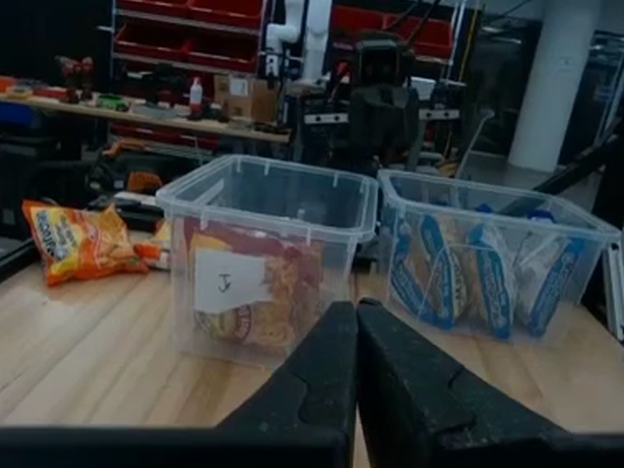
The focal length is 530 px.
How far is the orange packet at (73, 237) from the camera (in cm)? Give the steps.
Physical size ≈ 10.6 cm
Opposite edges: (36, 244), (126, 229)
Apparent size = √((126 - 36)² + (244 - 229)²) = 91 px
Distance from the camera = focal length × physical size / apparent size = 530 × 10.6 / 91 = 61.7 cm
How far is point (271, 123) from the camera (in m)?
3.08
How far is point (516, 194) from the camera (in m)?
0.72
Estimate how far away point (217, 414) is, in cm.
42.5
